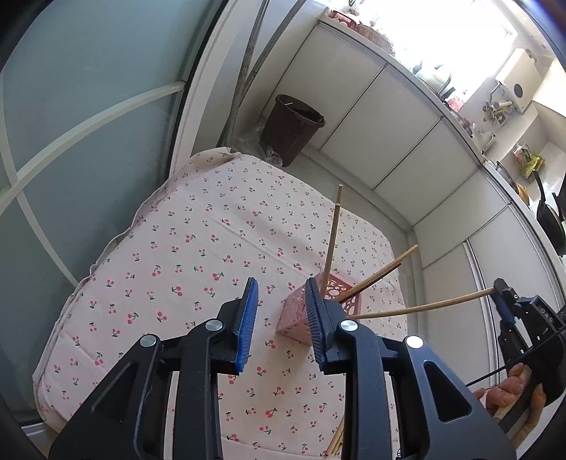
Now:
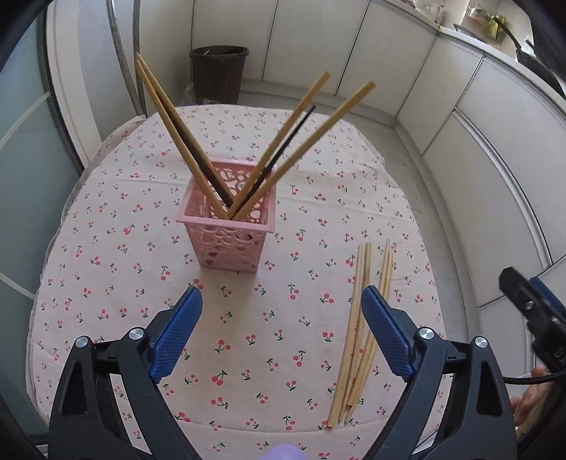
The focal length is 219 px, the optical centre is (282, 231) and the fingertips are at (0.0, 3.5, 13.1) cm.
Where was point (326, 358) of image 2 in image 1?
[336, 410]
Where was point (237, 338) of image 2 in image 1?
[289, 387]
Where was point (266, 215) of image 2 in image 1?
[354, 310]
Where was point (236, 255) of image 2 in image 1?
[309, 331]
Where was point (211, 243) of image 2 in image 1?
[299, 319]
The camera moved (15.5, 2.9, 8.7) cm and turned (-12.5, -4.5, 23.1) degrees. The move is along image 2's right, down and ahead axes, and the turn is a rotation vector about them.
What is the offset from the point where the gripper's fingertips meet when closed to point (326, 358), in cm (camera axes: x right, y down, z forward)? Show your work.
Same point in image 1: (336, 410)
Lens distortion: too large to triangulate
Depth by eye ≈ 20.8 cm
Right of the camera ≈ 4.8 cm
Down from the camera ≈ 14.0 cm
Offset = (right, down, depth) − fingertips = (4.8, 14.0, 20.8) − (0.0, 3.5, 13.1) = (4.8, 10.5, 7.7) cm
Between the fingers? no
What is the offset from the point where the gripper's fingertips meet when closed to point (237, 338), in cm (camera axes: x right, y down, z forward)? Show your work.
Same point in image 1: (289, 387)
Lens distortion: too large to triangulate
Depth by eye ≈ 20.5 cm
Right of the camera ≈ -4.8 cm
Down from the camera ≈ 11.2 cm
Offset = (right, down, depth) − fingertips = (-4.8, 11.2, 20.5) − (0.0, 3.5, 13.1) = (-4.8, 7.7, 7.4) cm
Between the fingers? no
